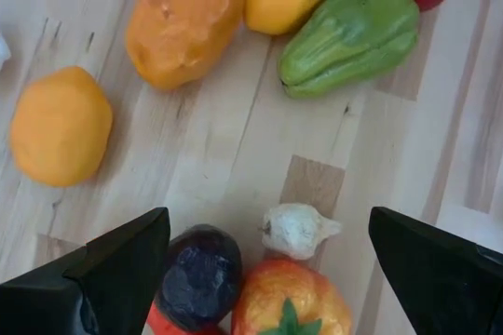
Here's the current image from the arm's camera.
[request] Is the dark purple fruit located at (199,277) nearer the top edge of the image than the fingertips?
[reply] no
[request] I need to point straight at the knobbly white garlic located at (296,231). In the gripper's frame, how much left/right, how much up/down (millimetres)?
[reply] right: 26 / down: 52
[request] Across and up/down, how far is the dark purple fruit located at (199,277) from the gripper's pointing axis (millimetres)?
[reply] left: 36 / down: 65
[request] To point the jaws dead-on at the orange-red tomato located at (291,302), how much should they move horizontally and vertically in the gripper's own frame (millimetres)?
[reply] right: 19 / down: 81
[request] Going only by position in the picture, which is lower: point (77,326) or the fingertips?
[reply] point (77,326)
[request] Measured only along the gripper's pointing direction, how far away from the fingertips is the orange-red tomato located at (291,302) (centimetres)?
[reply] 4.6
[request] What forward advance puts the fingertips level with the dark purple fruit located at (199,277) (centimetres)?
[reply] 4.9
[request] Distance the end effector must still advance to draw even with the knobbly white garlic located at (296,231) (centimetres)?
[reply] 8.0
